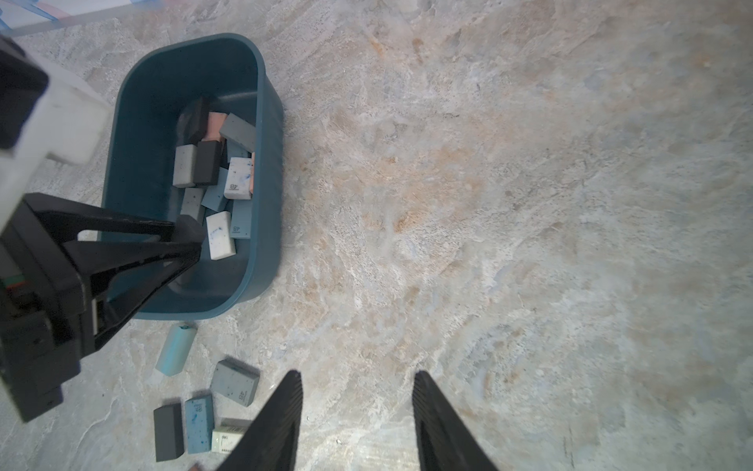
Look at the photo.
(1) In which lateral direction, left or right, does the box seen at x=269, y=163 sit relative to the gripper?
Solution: left
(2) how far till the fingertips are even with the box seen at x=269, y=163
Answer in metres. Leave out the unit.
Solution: 0.18
